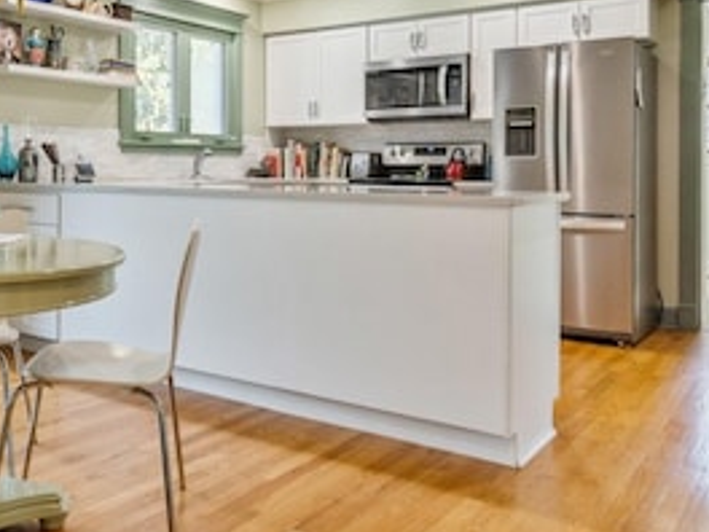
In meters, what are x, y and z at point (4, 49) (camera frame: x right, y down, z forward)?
(-1.90, -1.18, 4.05)

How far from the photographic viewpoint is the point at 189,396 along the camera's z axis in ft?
11.8

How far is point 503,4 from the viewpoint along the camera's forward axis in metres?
5.54

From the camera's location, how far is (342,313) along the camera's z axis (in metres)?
3.20

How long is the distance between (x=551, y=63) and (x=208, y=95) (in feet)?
7.86

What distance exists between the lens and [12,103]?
4252mm

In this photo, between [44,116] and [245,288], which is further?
[44,116]

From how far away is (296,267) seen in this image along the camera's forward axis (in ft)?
10.8

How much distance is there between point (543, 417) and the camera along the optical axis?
3337 mm

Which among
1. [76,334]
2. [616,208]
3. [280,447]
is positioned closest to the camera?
[280,447]

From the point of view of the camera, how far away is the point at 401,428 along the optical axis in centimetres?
320

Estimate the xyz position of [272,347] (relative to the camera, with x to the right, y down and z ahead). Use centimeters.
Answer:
(-35, 33, 339)

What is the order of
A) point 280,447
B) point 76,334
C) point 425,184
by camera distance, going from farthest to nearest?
point 425,184
point 76,334
point 280,447

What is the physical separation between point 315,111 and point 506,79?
154 centimetres

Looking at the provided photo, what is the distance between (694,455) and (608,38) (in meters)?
2.74

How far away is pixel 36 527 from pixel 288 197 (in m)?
1.61

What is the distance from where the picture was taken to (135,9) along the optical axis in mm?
5015

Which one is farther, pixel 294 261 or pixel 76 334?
pixel 76 334

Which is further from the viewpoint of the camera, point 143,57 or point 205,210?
point 143,57

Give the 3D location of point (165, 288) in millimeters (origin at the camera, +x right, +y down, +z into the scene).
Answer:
(-885, 108, 3690)

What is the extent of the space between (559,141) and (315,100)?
1891 millimetres

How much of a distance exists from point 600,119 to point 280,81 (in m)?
2.43

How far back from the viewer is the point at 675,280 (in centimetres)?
572
